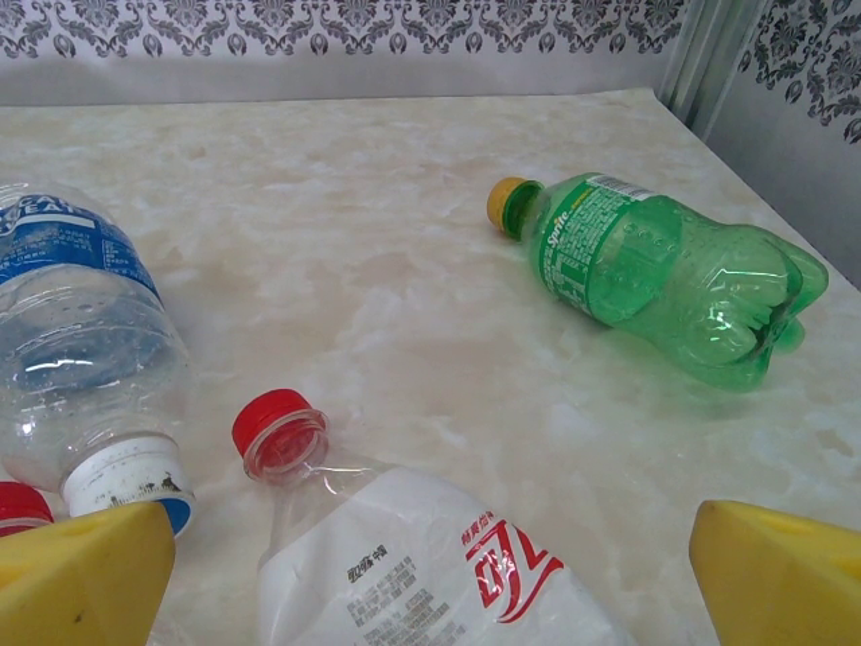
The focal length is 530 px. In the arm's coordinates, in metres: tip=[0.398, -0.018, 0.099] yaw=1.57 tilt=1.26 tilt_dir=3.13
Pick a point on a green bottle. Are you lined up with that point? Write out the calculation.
Green bottle: pixel (713, 292)
Where the gripper would land if lowered straight down: (427, 640)
Gap right in the image ≈ 0.107 m
Gap up in the image ≈ 0.109 m
Image right, in the arm's axes = (cos(yaw), sin(yaw)) = (cos(1.57), sin(1.57)) = (0.001, 1.000)
Image up, in the arm's axes = (-sin(yaw), cos(yaw)) = (-1.000, 0.001)
Move = gap right * image right + gap up * image up = 0.107 * (0.001, 1.000) + 0.109 * (-1.000, 0.001) = (-0.109, 0.107) m
New position = tip + move = (0.398, -0.018) + (-0.109, 0.107) = (0.289, 0.089) m
Distance to move = sqrt((-0.109)^2 + 0.107^2) = 0.153 m
Lined up (within 0.02 m)? 0.153 >= 0.02, so no
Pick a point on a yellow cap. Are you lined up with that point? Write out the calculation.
Yellow cap: pixel (503, 189)
Where the gripper would land if lowered straight down: (427, 640)
Gap right in the image ≈ 0.042 m
Gap up in the image ≈ 0.218 m
Image right, in the arm's axes = (cos(yaw), sin(yaw)) = (cos(1.57), sin(1.57)) = (0.001, 1.000)
Image up, in the arm's axes = (-sin(yaw), cos(yaw)) = (-1.000, 0.001)
Move = gap right * image right + gap up * image up = 0.042 * (0.001, 1.000) + 0.218 * (-1.000, 0.001) = (-0.218, 0.042) m
New position = tip + move = (0.398, -0.018) + (-0.218, 0.042) = (0.180, 0.024) m
Distance to move = sqrt((-0.218)^2 + 0.042^2) = 0.222 m
Lined up (within 0.02 m)? 0.222 >= 0.02, so no
